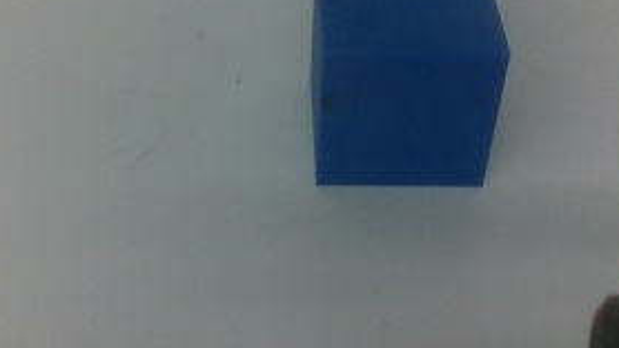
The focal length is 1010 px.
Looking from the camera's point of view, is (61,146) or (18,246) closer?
(18,246)

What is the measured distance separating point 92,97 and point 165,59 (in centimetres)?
2.9

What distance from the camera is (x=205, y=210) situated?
284 millimetres

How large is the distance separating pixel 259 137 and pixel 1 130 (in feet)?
0.260

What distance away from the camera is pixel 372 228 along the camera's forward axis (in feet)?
0.920

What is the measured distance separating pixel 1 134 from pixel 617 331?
23.4cm

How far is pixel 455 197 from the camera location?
0.289 metres

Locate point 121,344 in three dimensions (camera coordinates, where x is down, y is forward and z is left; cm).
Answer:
(4.2, 25.1, 4.7)

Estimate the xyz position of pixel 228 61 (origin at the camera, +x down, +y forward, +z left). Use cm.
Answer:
(-3.7, 33.1, 2.7)

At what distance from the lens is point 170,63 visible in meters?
0.330

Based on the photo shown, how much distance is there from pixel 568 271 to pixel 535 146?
48 millimetres

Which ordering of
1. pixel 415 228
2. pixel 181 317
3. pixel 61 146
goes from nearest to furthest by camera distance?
pixel 181 317 < pixel 415 228 < pixel 61 146

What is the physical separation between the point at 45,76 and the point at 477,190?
0.143 m

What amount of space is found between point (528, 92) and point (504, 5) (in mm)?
47

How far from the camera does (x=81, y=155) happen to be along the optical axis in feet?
0.980

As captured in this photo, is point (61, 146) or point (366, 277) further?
point (61, 146)

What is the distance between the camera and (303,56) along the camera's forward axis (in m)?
0.334

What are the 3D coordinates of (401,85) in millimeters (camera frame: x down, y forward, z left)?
(-23, 262, -24)

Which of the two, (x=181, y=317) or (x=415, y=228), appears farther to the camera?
(x=415, y=228)

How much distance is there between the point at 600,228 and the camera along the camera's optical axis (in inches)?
11.02

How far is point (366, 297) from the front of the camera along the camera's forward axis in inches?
10.34

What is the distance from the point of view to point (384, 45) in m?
0.257

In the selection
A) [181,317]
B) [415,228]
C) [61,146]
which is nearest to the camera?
[181,317]
